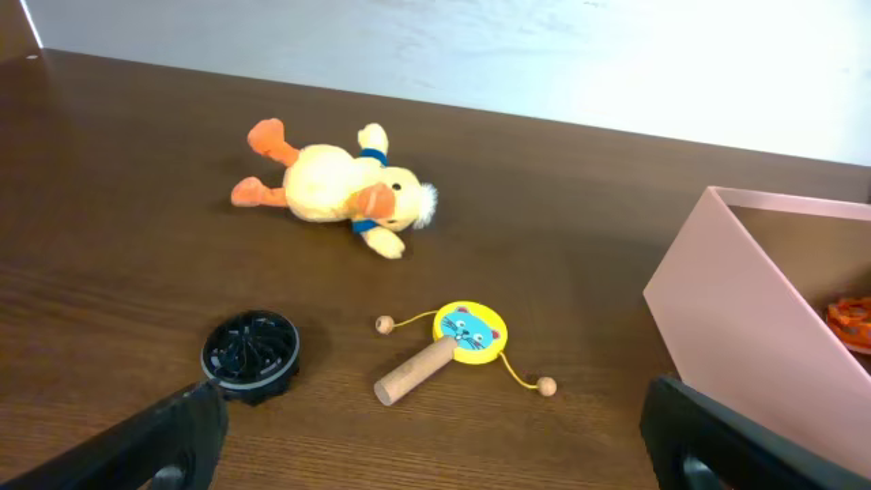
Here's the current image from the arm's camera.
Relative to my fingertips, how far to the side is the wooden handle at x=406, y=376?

left 0.017 meters

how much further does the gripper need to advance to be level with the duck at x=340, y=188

0.251 meters

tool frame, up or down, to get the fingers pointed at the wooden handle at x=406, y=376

down

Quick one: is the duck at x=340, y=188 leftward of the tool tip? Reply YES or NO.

YES

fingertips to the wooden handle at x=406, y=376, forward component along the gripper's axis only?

0.122 meters

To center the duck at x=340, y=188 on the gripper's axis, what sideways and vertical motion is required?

left 0.073 meters, down 0.037 meters

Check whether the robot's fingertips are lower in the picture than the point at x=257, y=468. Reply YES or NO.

NO

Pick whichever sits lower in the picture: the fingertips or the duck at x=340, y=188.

the fingertips

